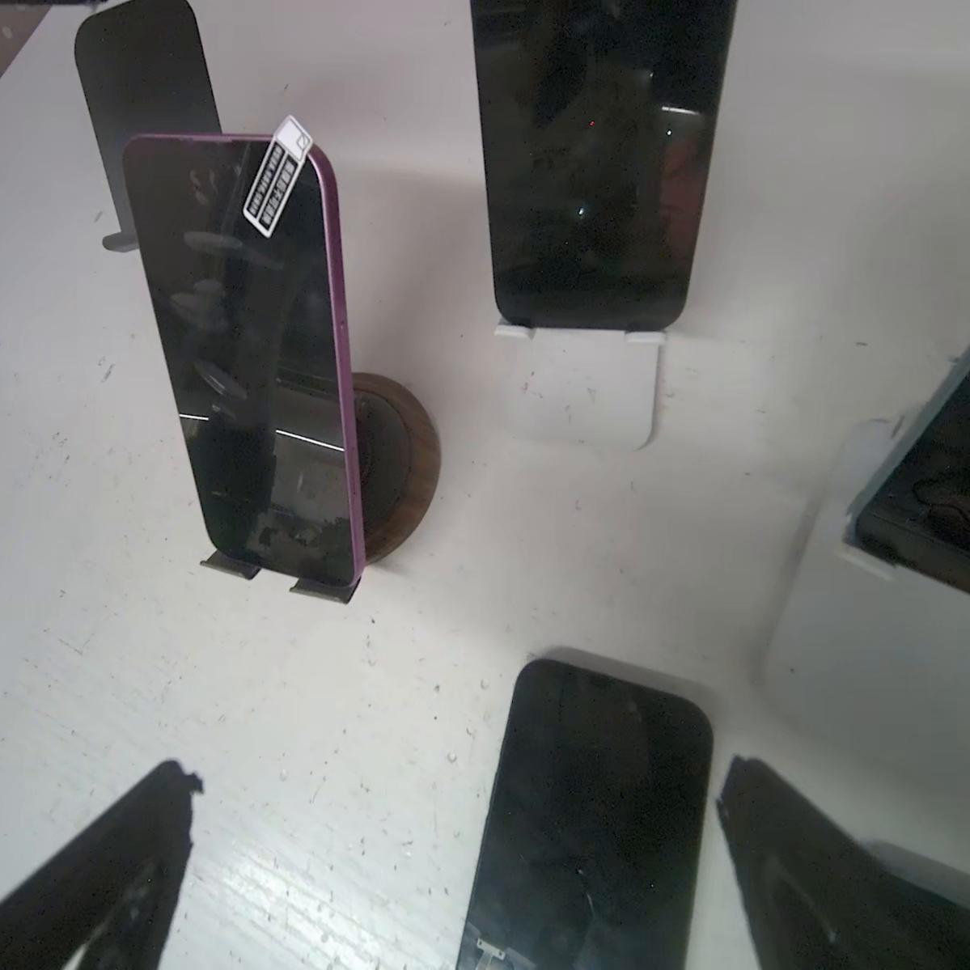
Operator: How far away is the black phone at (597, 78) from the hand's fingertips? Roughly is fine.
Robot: 7 in.
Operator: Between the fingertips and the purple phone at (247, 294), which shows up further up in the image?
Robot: The purple phone at (247, 294).
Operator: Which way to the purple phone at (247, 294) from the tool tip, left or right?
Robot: Left.
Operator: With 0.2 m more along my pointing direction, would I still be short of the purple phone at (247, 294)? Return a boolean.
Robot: False
